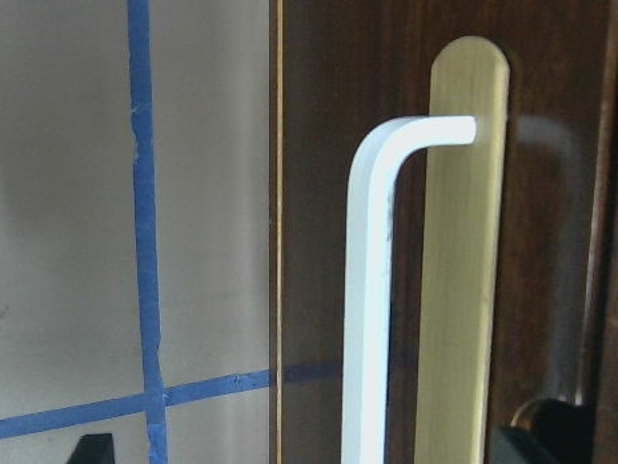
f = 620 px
What lateral and vertical jog brings the TCP onto the line toward the white handle? Answer in a sentence. -> I'd say 2.0 cm right and 7.3 cm up.
Depth of the white handle from the viewer? Answer in a sentence. -> It's 15.6 cm away.
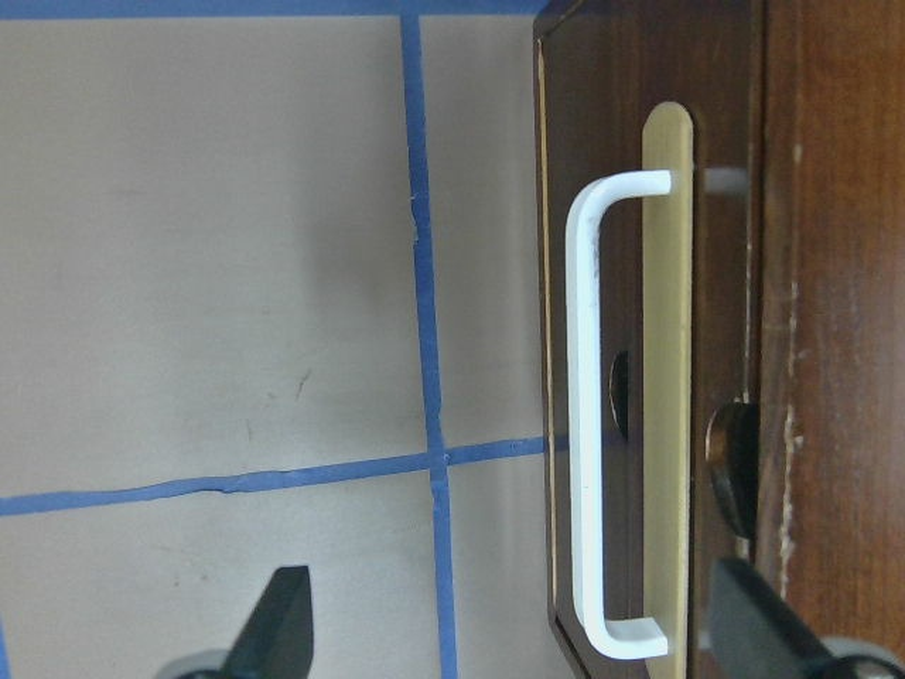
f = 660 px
What lateral and vertical jog brings the TCP onto the line toward the white handle? Answer in a sentence. -> I'd say 4.6 cm right and 5.3 cm down.
Depth of the white handle from the viewer? Answer in a sentence. -> It's 22.7 cm away.
